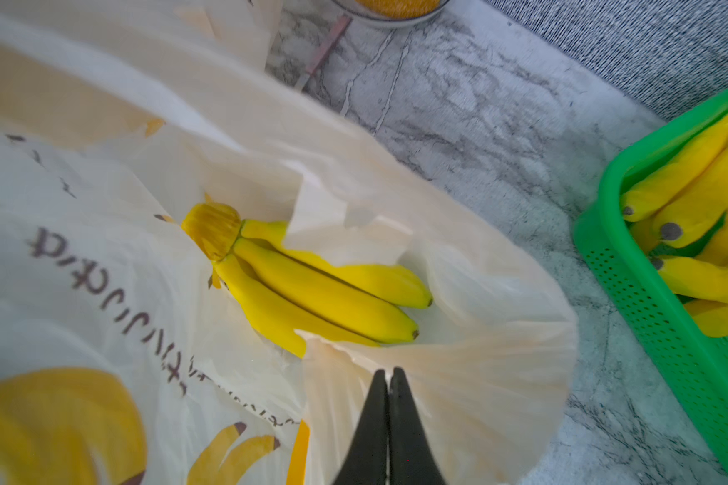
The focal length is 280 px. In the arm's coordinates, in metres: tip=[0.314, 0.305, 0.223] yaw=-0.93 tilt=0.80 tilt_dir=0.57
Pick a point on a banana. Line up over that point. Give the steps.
Banana: at (359, 312)
Where the gripper would land: (377, 349)
Offset right in the image ≈ -0.016 m
Offset up in the image ≈ 0.030 m
Image right, in the arm's axes = (cos(yaw), sin(yaw)) = (cos(-0.93), sin(-0.93)) = (0.598, -0.802)
Image up, in the arm's axes = (-sin(yaw), cos(yaw)) = (0.802, 0.598)
Move = offset right × image right + offset up × image up = -0.016 × (0.598, -0.802) + 0.030 × (0.802, 0.598) = (0.014, 0.031) m
New position = tip + move = (0.314, 0.305) + (0.014, 0.031) = (0.328, 0.336) m
Distance to move = √(0.014² + 0.031²) = 0.034 m
Already lined up (within 0.02 m)? 0.034 ≥ 0.02, so no
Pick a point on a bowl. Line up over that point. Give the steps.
Bowl: at (387, 21)
Where the gripper would land: (377, 349)
Offset right in the image ≈ 0.006 m
Offset up in the image ≈ 0.394 m
Image right, in the arm's axes = (cos(yaw), sin(yaw)) = (cos(-0.93), sin(-0.93)) = (0.598, -0.802)
Image up, in the arm's axes = (-sin(yaw), cos(yaw)) = (0.802, 0.598)
Move = offset right × image right + offset up × image up = 0.006 × (0.598, -0.802) + 0.394 × (0.802, 0.598) = (0.320, 0.231) m
New position = tip + move = (0.314, 0.305) + (0.320, 0.231) = (0.634, 0.536) m
Distance to move = √(0.320² + 0.231²) = 0.395 m
Already lined up (within 0.02 m)? 0.395 ≥ 0.02, so no
